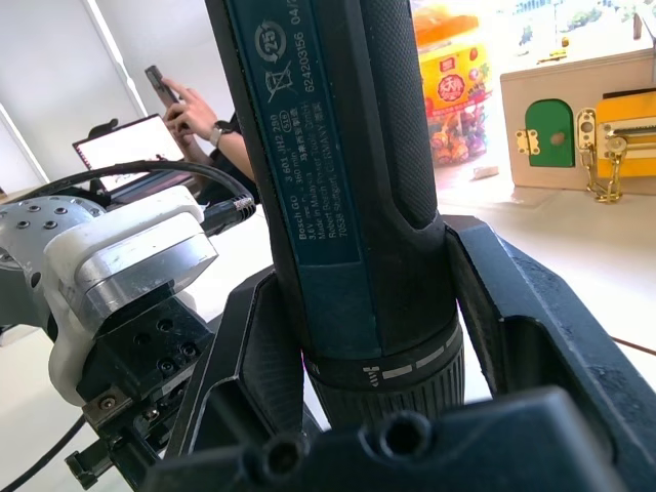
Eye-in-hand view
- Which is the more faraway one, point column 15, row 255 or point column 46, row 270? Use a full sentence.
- In terms of distance to the camera, between point column 15, row 255 and point column 46, row 270 the larger belongs to point column 15, row 255.
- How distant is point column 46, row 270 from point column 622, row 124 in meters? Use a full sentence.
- Taking depth into account, point column 622, row 124 and point column 46, row 270 are 0.418 m apart.
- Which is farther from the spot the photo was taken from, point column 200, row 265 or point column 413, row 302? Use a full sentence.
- Measured from the camera, the farther of point column 200, row 265 and point column 413, row 302 is point column 200, row 265.
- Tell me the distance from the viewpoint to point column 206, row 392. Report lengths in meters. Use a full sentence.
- Looking through the camera, point column 206, row 392 is about 0.061 m away.
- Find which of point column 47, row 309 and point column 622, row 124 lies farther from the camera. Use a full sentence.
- Of point column 47, row 309 and point column 622, row 124, the one sitting further away is point column 622, row 124.
